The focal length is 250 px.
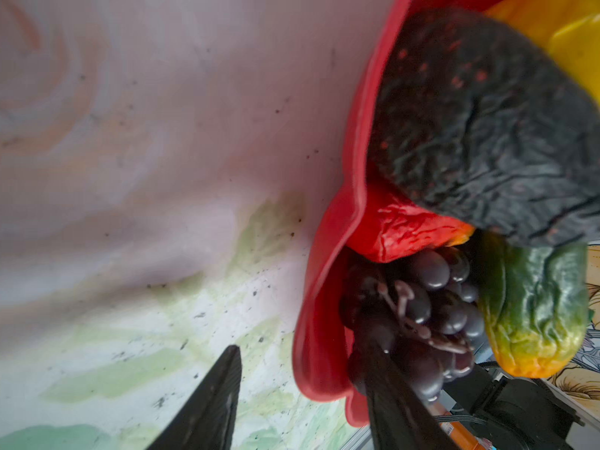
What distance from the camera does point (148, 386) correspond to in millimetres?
115

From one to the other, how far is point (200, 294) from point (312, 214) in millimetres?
62

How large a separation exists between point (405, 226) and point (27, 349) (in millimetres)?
132

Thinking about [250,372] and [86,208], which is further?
[250,372]

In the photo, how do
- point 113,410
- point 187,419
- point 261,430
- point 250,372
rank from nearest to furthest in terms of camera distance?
point 187,419 < point 113,410 < point 250,372 < point 261,430

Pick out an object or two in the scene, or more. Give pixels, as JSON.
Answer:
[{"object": "grapes", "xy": [425, 310]}]

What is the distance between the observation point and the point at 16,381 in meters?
0.085

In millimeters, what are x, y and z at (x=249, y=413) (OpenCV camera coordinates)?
(-33, 115, 169)

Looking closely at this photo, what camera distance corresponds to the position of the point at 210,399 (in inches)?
2.71

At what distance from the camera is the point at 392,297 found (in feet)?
0.353

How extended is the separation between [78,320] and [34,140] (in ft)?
0.183

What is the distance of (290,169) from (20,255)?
3.48 inches

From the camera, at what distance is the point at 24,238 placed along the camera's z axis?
7.1 centimetres

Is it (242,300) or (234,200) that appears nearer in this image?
(234,200)

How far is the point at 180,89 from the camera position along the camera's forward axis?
76 millimetres

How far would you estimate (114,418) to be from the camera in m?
0.112

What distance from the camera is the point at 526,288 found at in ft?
0.381

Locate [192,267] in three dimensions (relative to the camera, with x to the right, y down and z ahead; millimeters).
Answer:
(-43, 16, 103)
